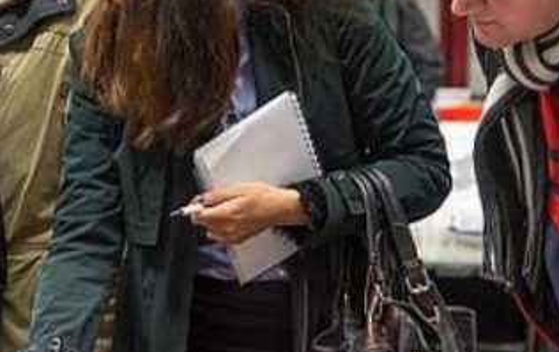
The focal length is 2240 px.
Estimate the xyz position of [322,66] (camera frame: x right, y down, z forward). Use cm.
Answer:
(6, -15, 312)

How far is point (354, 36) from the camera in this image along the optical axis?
313 centimetres

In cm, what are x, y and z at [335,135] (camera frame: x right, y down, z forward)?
(8, -6, 314)

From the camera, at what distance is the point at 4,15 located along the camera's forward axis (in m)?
3.38

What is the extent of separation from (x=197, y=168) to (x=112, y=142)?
0.14 metres

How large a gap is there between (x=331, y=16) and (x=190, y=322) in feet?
1.54

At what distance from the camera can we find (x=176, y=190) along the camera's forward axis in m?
3.12

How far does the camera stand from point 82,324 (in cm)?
305

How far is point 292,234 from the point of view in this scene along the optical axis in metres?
3.08

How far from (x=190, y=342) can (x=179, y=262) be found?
4.7 inches

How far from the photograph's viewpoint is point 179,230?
3111 millimetres

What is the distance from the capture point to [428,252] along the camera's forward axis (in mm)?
5915

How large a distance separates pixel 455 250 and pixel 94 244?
2.90 meters

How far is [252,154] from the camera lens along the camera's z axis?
306 centimetres

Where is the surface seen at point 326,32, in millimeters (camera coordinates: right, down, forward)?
(65, -199, 3114)

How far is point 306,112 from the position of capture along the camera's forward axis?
3.12 meters

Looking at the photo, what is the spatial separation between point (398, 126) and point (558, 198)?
316mm

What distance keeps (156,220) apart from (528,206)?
517mm
